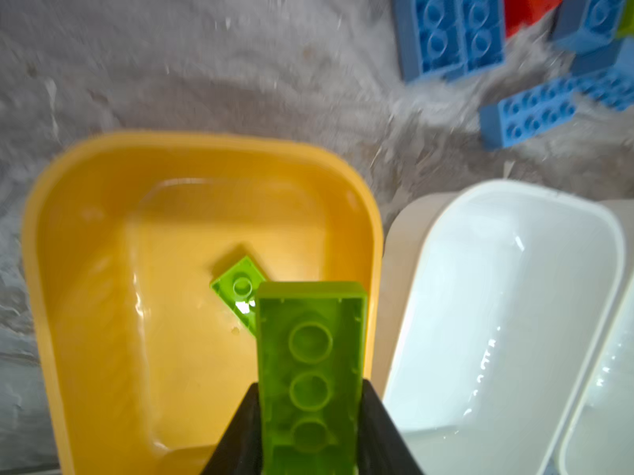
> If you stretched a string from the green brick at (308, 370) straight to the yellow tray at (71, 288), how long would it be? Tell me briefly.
129mm or so.
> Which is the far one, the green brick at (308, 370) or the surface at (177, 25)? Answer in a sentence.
My answer is the surface at (177, 25).
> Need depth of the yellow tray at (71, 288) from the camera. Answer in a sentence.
The camera is 126mm from the yellow tray at (71, 288).
